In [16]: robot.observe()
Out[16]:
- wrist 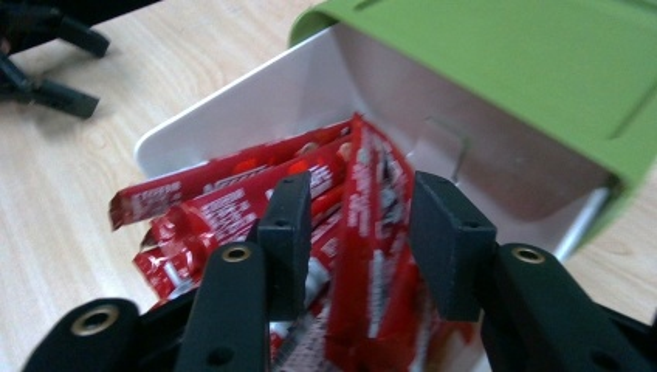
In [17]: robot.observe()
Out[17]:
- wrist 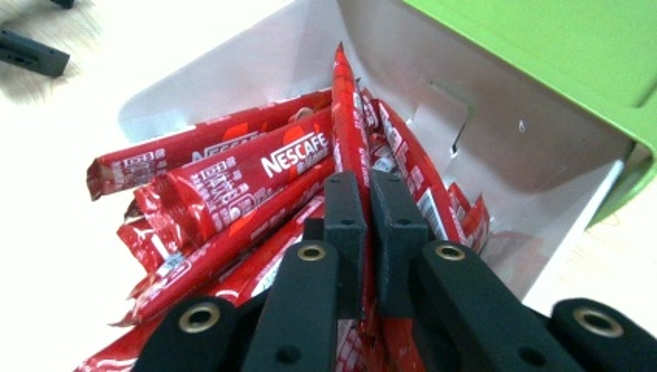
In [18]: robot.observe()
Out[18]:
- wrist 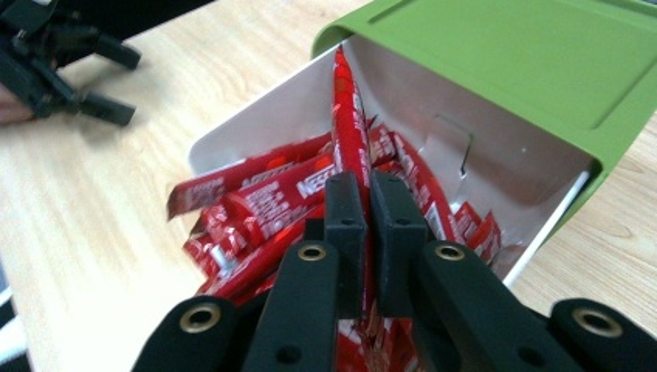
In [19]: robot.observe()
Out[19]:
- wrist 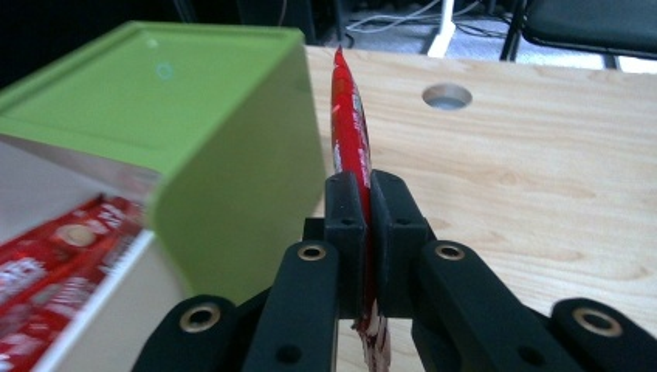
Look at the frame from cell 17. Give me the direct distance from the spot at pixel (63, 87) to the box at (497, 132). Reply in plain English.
Straight-line distance, the spot at pixel (63, 87) to the box at (497, 132): 32.0 centimetres.
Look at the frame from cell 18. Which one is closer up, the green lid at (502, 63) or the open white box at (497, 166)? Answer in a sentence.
Looking at the green lid at (502, 63) and the open white box at (497, 166), the camera sits closer to the green lid.
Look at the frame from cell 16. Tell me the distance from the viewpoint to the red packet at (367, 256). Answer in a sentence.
The camera sees the red packet at (367, 256) at a depth of 12.2 centimetres.
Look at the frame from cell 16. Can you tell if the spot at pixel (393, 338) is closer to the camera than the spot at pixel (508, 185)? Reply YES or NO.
YES
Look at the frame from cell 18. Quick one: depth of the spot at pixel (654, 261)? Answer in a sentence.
The spot at pixel (654, 261) has a depth from the camera of 22.3 centimetres.
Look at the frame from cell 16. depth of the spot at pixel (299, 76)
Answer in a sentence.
The camera sees the spot at pixel (299, 76) at a depth of 17.0 centimetres.
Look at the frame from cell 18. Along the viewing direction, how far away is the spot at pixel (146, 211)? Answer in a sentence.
The camera's distance to the spot at pixel (146, 211) comes out to 27.2 centimetres.
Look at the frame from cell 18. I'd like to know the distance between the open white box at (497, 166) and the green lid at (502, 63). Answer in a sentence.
The straight-line distance between the open white box at (497, 166) and the green lid at (502, 63) is 6.3 centimetres.
